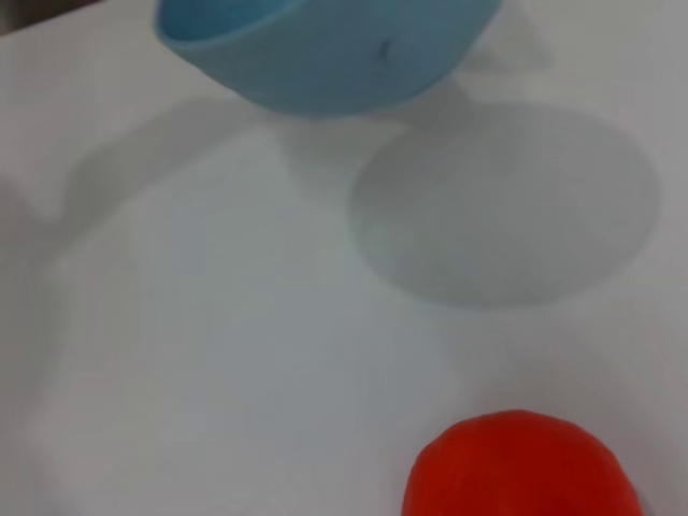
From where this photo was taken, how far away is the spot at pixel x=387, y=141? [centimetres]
Close to 37.3 centimetres.
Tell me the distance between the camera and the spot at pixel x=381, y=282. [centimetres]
Close to 30.8 centimetres.
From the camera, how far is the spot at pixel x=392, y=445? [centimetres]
25.4 centimetres from the camera.
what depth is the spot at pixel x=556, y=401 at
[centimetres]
Roughly 25.5 centimetres.
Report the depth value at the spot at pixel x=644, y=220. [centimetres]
About 30.3 centimetres from the camera.
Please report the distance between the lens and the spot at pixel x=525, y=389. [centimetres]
That's 26.0 centimetres.
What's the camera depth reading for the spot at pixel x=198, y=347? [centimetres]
Roughly 30.1 centimetres from the viewpoint.
